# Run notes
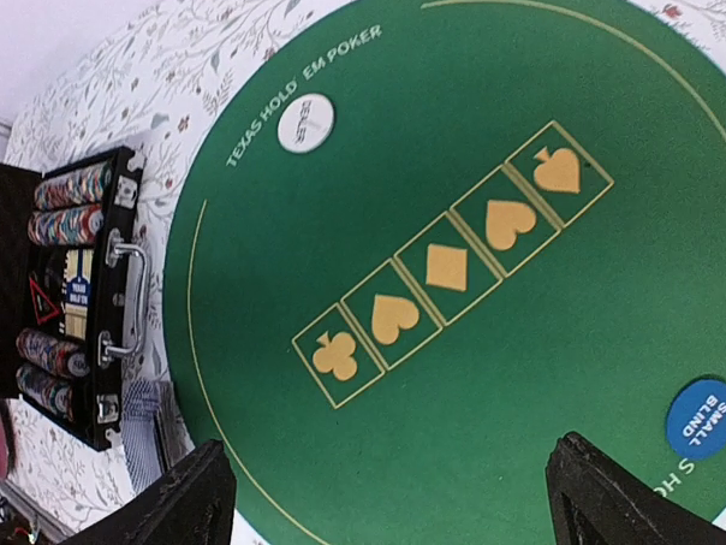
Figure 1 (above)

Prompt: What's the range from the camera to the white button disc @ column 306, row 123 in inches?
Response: Around 11.5in

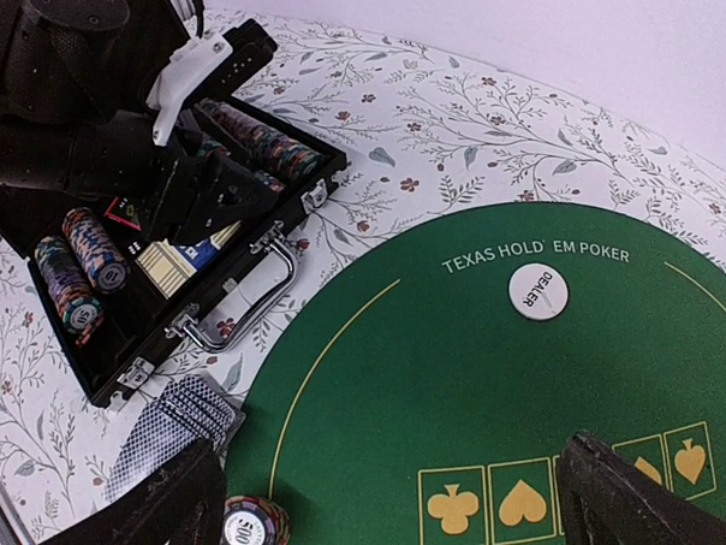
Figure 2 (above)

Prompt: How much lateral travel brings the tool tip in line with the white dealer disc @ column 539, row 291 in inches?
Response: 4.6in right

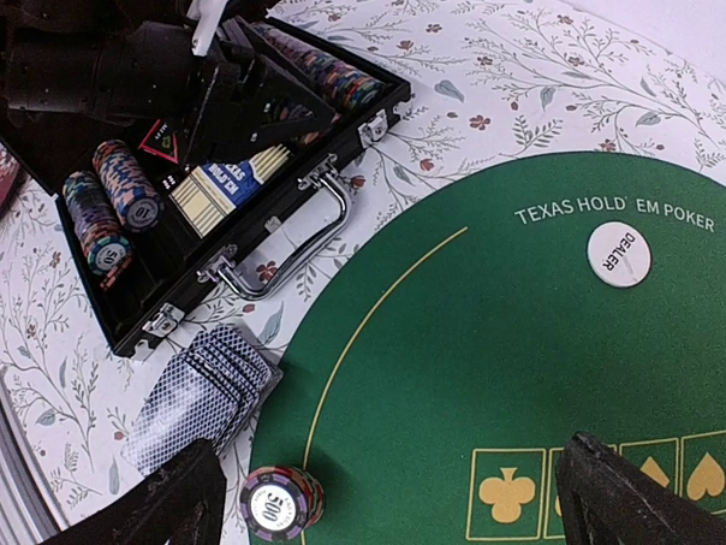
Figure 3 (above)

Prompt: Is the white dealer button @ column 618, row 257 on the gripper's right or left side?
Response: Right

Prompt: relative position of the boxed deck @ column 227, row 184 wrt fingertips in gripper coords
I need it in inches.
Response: 4.6in left; 0.5in up; 8.6in forward

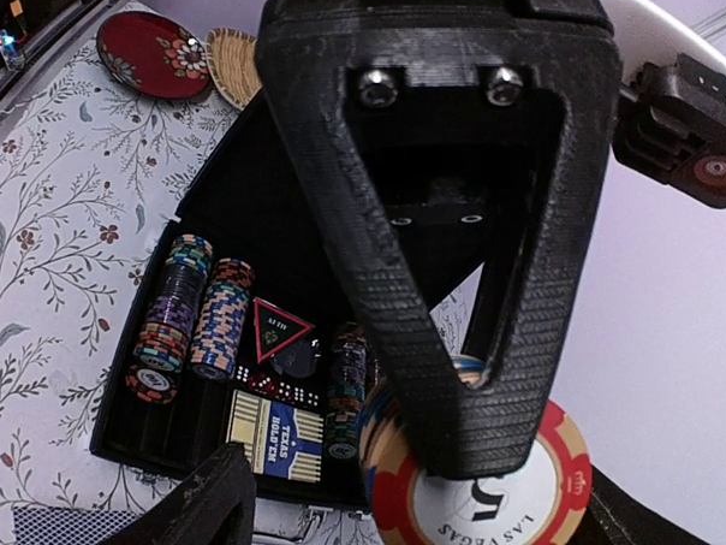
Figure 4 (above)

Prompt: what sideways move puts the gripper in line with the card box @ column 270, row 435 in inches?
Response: 3.8in left

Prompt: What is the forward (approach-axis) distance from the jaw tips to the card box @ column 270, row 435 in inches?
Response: Around 6.1in

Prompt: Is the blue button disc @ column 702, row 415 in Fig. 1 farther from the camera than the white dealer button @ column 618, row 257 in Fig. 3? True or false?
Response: False

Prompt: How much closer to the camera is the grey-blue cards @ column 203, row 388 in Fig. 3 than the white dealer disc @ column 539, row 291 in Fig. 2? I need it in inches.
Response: 3.0in

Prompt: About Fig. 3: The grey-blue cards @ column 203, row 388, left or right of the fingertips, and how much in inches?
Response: 4.4in left

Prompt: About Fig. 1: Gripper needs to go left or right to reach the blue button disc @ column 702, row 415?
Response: Right

